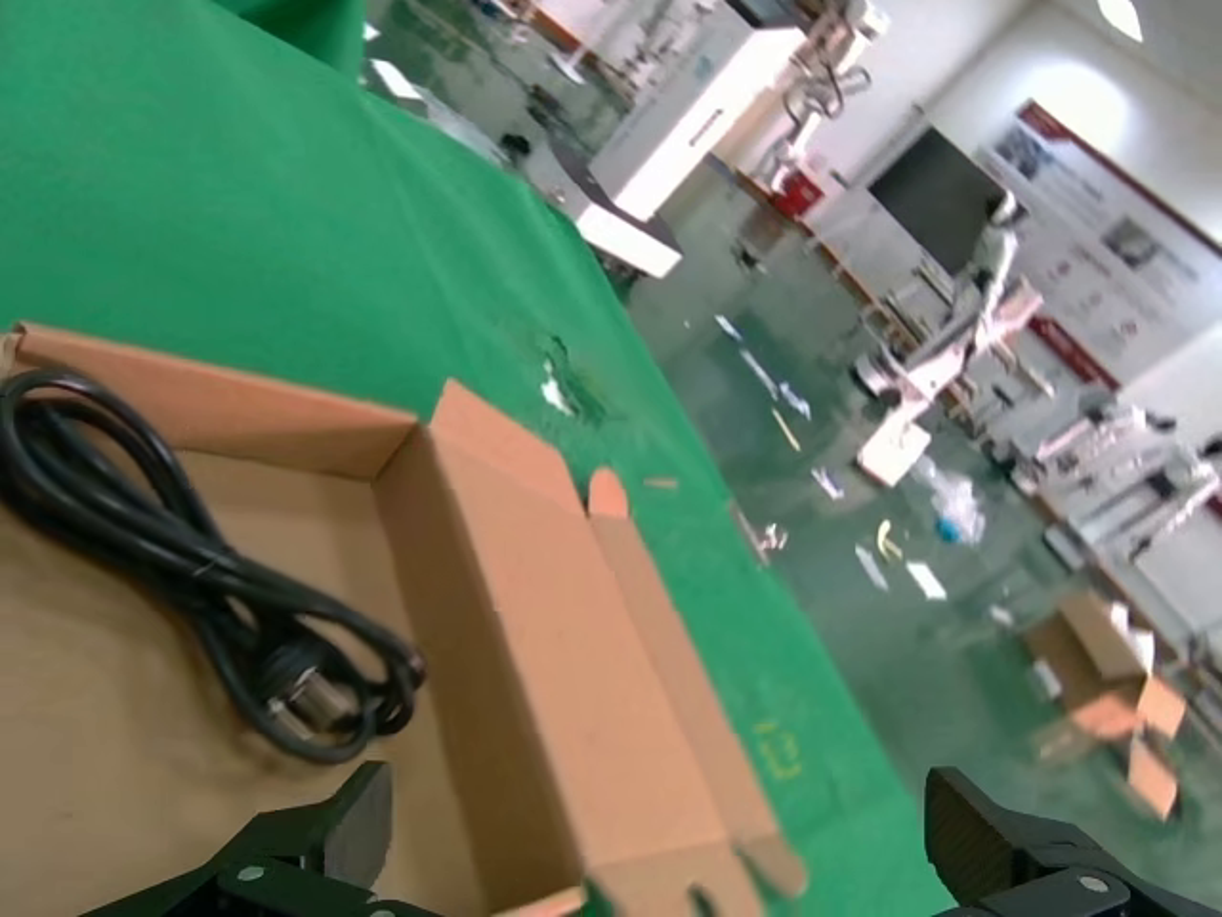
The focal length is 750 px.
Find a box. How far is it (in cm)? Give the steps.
Location: (1114, 698)
Opposite edges: (1066, 707), (1134, 655)
Size in pixels = sqrt((1134 - 1066)**2 + (707 - 655)**2) = 86 px
Physical size ~ 40.5 cm
Distance from the camera = focal length * physical size / size in pixels = 750 * 40.5 / 86 = 353.2 cm
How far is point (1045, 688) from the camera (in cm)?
367.8
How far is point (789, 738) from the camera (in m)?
0.532
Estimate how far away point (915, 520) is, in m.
4.130
